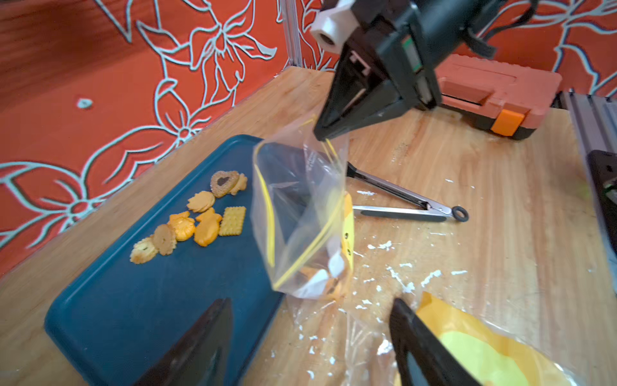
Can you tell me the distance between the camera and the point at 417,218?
0.31 metres

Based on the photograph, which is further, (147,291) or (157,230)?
(157,230)

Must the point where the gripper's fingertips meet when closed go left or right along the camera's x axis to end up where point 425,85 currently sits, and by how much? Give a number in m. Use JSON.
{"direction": "right", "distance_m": 0.089}

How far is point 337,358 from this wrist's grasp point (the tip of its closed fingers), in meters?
0.17

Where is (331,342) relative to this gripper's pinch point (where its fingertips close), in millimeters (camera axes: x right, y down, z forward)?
(20, 106, 137)

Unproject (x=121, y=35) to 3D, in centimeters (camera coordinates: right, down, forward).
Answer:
(-33.7, -24.9, 38.0)

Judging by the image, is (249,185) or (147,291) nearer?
(147,291)

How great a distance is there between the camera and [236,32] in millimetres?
570

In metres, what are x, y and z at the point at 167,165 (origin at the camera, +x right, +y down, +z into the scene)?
(-0.303, -0.041, 0.451)

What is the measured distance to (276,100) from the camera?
0.59 meters

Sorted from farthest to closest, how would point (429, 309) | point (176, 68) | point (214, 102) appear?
point (214, 102) → point (176, 68) → point (429, 309)

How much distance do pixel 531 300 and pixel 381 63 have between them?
0.29 m

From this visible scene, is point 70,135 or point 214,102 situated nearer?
point 70,135

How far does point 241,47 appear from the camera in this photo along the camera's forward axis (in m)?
0.59

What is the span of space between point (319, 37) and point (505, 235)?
33.5 cm

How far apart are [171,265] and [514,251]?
1.488 ft

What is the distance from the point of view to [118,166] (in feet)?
1.42

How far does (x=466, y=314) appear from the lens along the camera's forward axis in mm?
207

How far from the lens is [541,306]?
0.23m

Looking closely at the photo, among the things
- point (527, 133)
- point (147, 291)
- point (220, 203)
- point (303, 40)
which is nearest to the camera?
point (147, 291)

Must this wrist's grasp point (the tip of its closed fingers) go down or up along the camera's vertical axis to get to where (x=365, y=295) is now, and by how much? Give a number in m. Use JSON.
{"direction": "down", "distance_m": 0.071}

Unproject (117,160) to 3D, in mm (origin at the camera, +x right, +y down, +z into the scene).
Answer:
(-387, -49, 427)

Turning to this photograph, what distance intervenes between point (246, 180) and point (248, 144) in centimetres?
12.1

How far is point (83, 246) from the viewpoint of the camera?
0.34m

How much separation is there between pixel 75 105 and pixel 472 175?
670mm

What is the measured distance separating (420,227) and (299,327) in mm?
205

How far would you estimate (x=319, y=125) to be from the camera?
0.662 feet
